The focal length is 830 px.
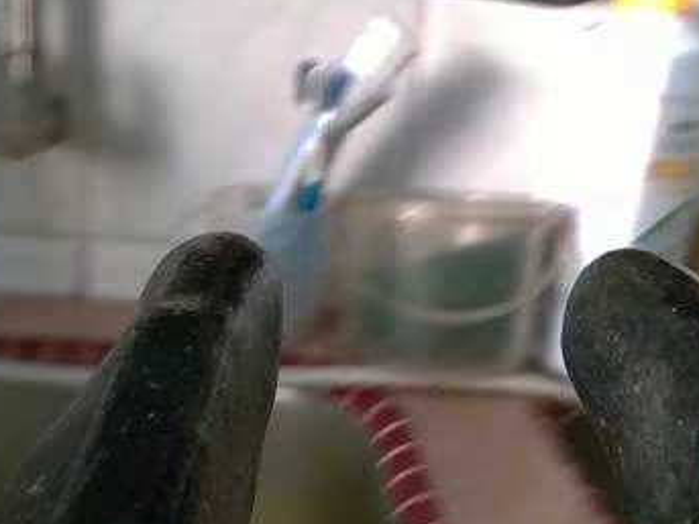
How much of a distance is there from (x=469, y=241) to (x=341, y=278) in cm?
7.4

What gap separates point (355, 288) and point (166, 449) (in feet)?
1.201

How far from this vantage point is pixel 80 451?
0.062 m

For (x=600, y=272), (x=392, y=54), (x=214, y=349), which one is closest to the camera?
(x=214, y=349)

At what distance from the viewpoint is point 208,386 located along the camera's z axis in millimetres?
68

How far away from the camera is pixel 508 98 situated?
505 mm

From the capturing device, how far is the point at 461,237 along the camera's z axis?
407 millimetres

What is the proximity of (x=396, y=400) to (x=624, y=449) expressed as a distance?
13.34 inches

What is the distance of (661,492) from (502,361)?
360 mm

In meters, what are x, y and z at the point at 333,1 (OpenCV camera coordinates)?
(-0.010, -0.153, 0.474)

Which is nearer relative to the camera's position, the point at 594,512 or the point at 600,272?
the point at 600,272

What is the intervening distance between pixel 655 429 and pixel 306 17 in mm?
429

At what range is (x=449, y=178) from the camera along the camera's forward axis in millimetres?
516

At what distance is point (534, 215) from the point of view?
0.432 m

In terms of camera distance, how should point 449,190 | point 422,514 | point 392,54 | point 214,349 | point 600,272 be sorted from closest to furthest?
1. point 214,349
2. point 600,272
3. point 422,514
4. point 392,54
5. point 449,190

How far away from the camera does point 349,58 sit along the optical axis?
0.412 metres

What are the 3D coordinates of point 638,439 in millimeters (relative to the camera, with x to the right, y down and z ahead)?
(30, 18, 85)

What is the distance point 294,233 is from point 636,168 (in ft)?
0.602

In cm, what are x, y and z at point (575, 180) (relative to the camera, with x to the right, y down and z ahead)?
(12.3, -4.5, 44.5)

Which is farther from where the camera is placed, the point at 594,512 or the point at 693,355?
the point at 594,512

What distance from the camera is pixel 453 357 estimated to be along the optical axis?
1.391 ft

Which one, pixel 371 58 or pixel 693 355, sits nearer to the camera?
pixel 693 355

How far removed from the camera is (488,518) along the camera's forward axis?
1.098 ft
